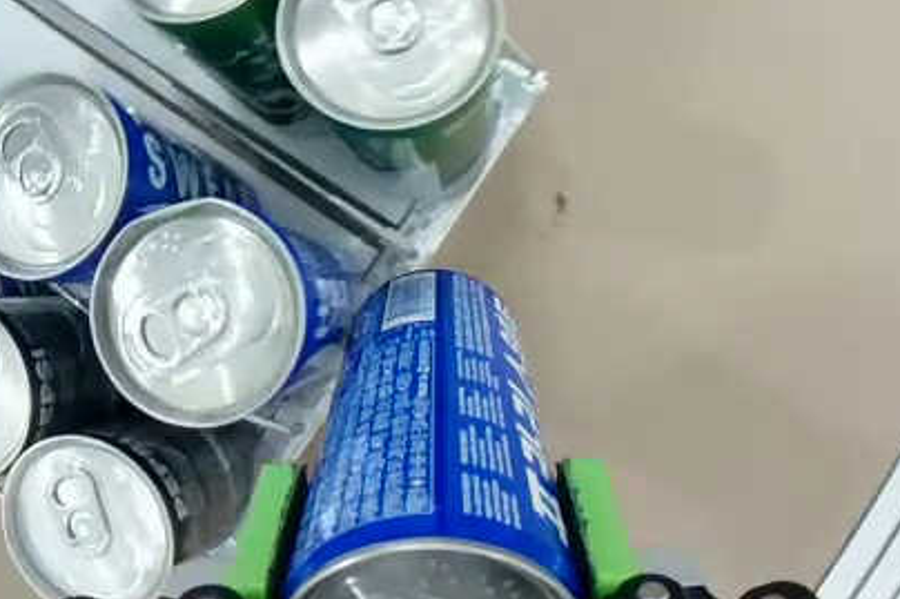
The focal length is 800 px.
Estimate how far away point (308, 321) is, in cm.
17.9
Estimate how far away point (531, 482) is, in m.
0.13
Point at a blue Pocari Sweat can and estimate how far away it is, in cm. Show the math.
Pixel: (433, 446)
Edges: (301, 511), (562, 511)
Span in the image = 562 - 301 = 261 px
Real span ~ 4.2 cm
Depth = focal length * real span / span in the image = 800 * 4.2 / 261 = 12.9 cm
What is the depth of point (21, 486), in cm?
19.1
